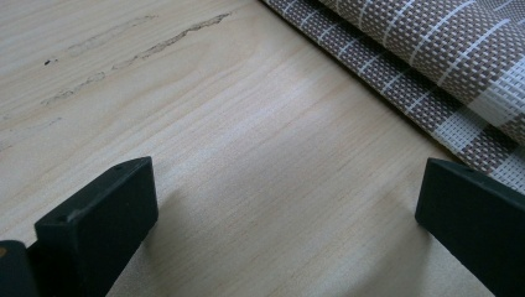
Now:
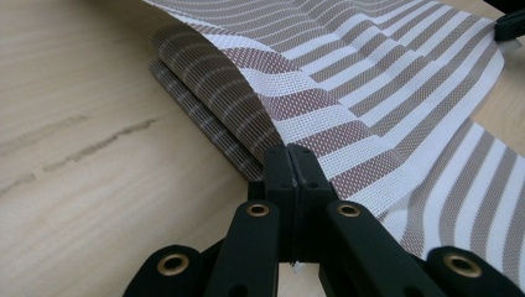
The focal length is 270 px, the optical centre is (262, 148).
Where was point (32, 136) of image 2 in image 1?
[101, 37]
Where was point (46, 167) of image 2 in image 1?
[115, 65]
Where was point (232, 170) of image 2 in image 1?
[326, 62]
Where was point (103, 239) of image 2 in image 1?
[179, 136]
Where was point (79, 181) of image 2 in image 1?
[150, 78]
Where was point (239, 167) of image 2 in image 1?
[337, 55]
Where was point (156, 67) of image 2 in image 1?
out of view
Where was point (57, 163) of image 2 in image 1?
[126, 61]
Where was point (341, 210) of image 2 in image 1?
on the gripper
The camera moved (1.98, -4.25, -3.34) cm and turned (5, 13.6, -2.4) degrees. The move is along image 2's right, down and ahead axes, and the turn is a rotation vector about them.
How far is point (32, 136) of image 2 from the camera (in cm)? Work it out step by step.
Same point in image 1: (101, 37)
Lens distortion: small
Without the rotation = (101, 37) rotated by (-5, -13.6, 2.4) degrees = (12, 36)
Parallax in y = 36 - 136 = -100 px
Pixels from centre = 36 - 148 = -112 px
Depth = (focal length * move down - pixels from centre * move ahead) / parallax = (270 * (-4.25) - (-112) * (-3.34)) / (-100) = (-1147.5 - 374.08) / (-100) = -1521.58 / (-100) = 15.2 cm
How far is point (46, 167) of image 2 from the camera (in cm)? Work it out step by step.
Same point in image 1: (115, 65)
Lens distortion: small
Without the rotation = (115, 65) rotated by (-5, -13.6, 2.4) degrees = (27, 70)
Parallax in y = 70 - 167 = -97 px
Pixels from centre = 70 - 148 = -78 px
Depth = (focal length * move down - pixels from centre * move ahead) / parallax = (270 * (-4.25) - (-78) * (-3.34)) / (-97) = (-1147.5 - 260.52) / (-97) = -1408.02 / (-97) = 14.5 cm
